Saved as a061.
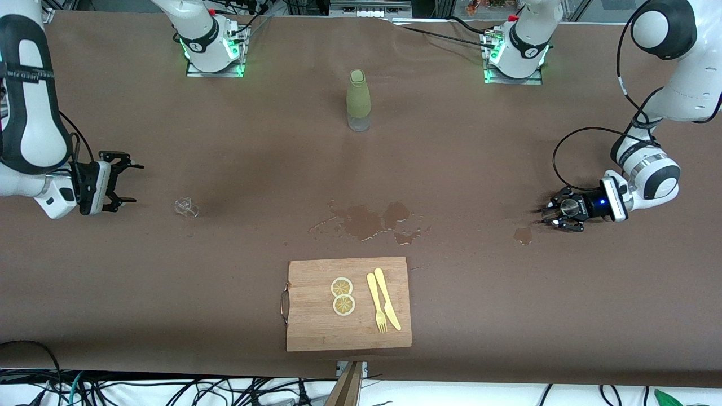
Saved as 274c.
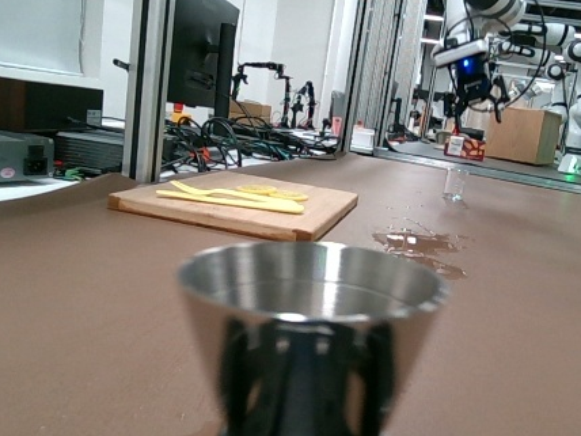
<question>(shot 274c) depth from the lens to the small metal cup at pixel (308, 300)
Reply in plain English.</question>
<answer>About 14.1 centimeters.</answer>
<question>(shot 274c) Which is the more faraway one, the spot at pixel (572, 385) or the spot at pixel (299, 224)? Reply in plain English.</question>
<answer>That would be the spot at pixel (299, 224).</answer>
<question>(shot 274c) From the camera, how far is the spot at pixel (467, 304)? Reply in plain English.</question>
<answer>About 43.9 centimeters from the camera.</answer>
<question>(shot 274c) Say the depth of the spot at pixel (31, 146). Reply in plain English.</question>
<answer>Close to 70.1 centimeters.</answer>
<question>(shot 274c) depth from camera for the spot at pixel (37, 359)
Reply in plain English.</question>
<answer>About 28.0 centimeters from the camera.</answer>
